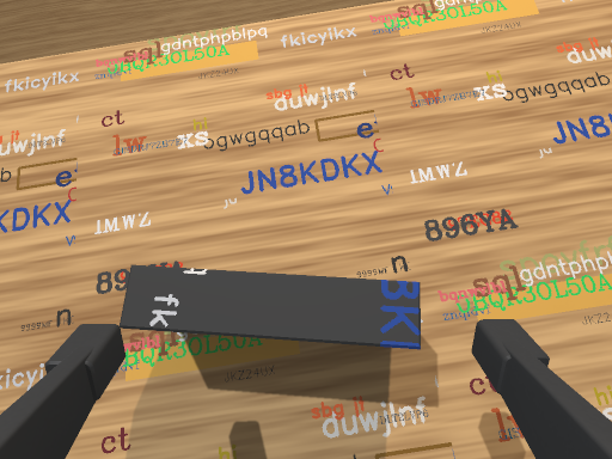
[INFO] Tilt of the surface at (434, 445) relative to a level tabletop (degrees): 0
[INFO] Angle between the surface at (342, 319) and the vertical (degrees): 90
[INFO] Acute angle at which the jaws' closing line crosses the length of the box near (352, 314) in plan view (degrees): 5
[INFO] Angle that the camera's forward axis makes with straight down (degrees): 17
